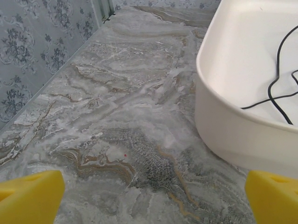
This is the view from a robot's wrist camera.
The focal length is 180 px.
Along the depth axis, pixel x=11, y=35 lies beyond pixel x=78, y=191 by 10.3 cm.
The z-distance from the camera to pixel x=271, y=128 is 9.5 cm.
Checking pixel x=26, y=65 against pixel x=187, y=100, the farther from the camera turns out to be pixel x=26, y=65.
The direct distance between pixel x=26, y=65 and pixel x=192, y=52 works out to 26.0 cm.
